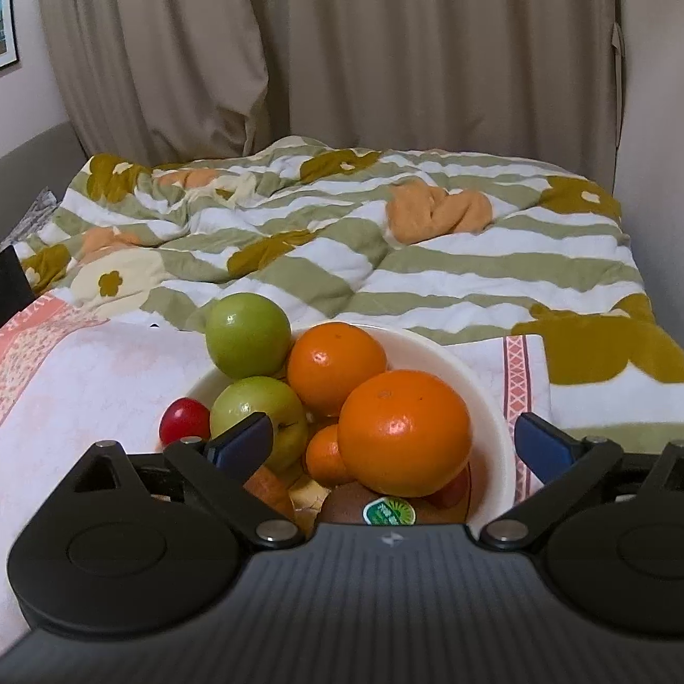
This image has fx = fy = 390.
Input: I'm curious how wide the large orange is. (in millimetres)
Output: Approx. 54 mm
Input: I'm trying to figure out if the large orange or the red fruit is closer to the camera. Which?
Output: The large orange
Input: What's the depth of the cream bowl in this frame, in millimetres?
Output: Approx. 205 mm
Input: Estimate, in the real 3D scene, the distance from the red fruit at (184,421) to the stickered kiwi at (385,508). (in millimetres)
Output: Approx. 122 mm
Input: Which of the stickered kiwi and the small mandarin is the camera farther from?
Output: The small mandarin
